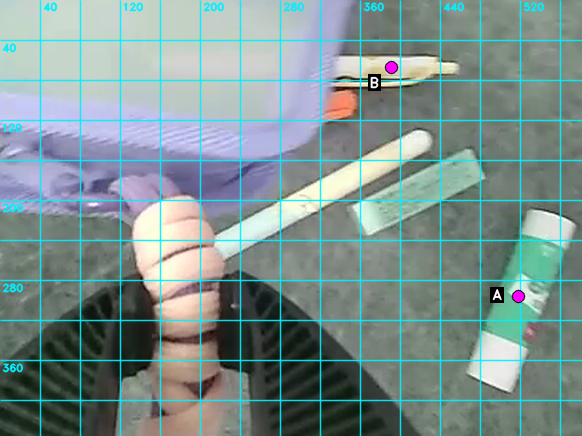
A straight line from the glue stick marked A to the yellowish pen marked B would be 119 millimeters long.
